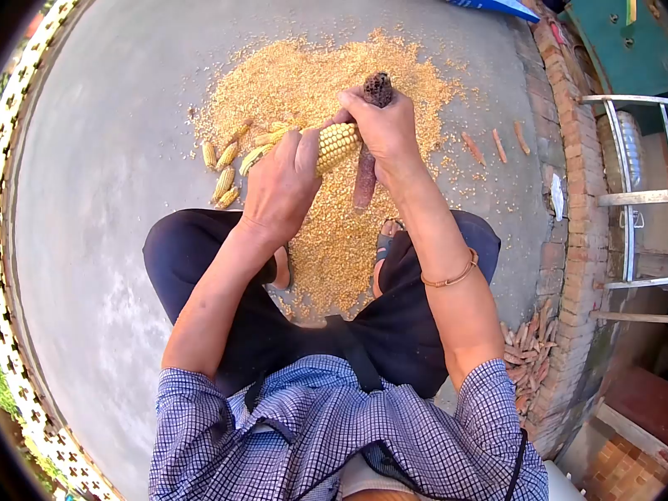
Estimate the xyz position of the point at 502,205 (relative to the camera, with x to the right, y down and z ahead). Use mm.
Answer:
(596, -161, 765)

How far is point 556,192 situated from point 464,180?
0.486 metres

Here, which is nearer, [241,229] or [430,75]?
[241,229]

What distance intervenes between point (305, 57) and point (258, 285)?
2.583 feet

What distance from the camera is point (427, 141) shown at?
0.745 m

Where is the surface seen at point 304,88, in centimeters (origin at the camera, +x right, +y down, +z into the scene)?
(-10.6, -53.3, 72.3)

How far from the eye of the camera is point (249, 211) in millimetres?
269

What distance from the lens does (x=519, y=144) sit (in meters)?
0.729

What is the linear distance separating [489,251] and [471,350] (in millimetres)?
136

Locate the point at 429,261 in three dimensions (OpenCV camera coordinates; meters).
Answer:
(0.105, 0.013, 0.270)

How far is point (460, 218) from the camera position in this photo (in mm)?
319

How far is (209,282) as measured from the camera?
0.887 feet

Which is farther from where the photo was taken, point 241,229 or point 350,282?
point 350,282

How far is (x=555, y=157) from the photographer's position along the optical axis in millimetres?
735

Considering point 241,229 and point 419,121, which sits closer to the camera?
point 241,229

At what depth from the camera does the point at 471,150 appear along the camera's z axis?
742mm

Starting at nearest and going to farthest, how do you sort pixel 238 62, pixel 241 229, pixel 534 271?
pixel 241 229
pixel 238 62
pixel 534 271

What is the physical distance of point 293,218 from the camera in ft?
0.868

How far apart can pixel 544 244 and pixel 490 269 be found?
0.785 metres

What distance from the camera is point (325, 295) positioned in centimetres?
80.0

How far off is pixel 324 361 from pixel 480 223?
304 mm

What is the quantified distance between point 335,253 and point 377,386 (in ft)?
1.565

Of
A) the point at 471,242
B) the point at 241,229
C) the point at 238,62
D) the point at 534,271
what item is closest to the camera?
the point at 241,229
